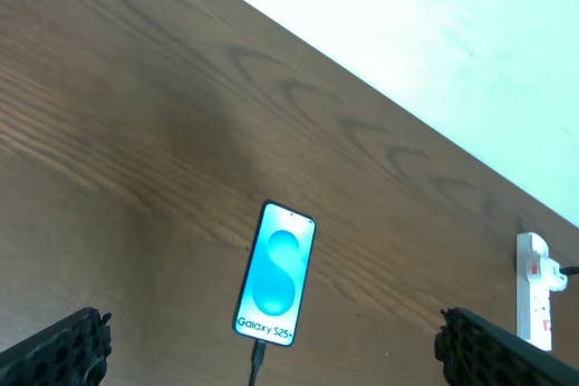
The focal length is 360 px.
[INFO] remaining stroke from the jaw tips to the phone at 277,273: 10.7 in.
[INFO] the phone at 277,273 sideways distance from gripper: Right by 0.3 in.
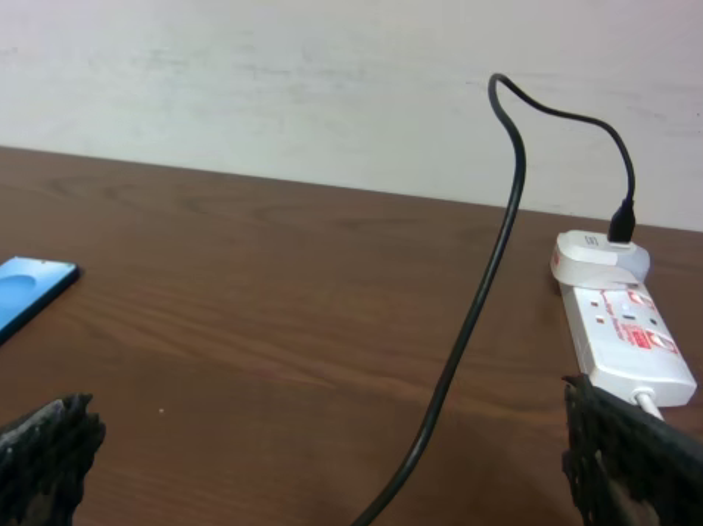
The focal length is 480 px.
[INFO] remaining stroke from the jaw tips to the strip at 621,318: 9.3 in.
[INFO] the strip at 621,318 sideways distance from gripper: Right by 8.8 in.
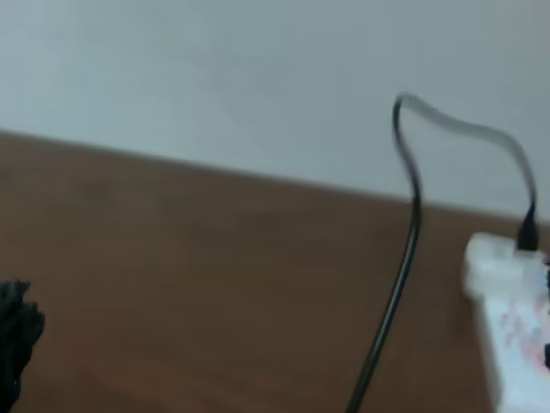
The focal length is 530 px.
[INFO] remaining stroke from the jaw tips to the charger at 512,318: 9.4 in.
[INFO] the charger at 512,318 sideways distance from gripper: Right by 7.0 in.
